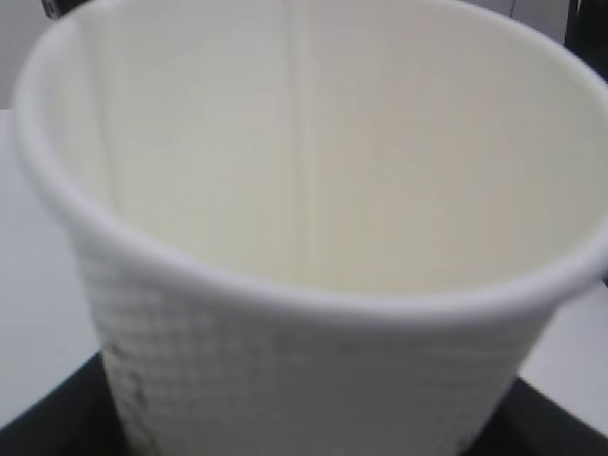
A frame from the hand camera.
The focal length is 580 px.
Q: How much distance separates the camera from the spot at (526, 5)?
1) 246 millimeters
2) 536 millimeters
3) 1171 millimeters
4) 2555 millimeters
A: 3)
Q: Checking: how far is the spot at (319, 75) from my camera right now?
1) 181 millimeters
2) 117 millimeters
A: 2)
Q: How long would a straight line from the spot at (399, 276) to the spot at (333, 25) be?
1) 100 millimeters
2) 184 millimeters
3) 29 millimeters
4) 54 millimeters
A: 4)
Q: Could you check if the spot at (249, 49) is closer to the camera than 70 millimeters?
1) Yes
2) No
A: 2)
Q: For this image, determine the depth of the spot at (399, 276).
1) 127 millimeters
2) 49 millimeters
3) 30 millimeters
4) 79 millimeters
A: 1)
Q: Depth-wise, the spot at (333, 25) or the spot at (69, 394): which comes first?
1) the spot at (333, 25)
2) the spot at (69, 394)
A: 2)
Q: What depth would a depth sensor at the camera report for the spot at (255, 96)?
1) 116 millimeters
2) 53 millimeters
3) 11 millimeters
4) 24 millimeters
A: 1)
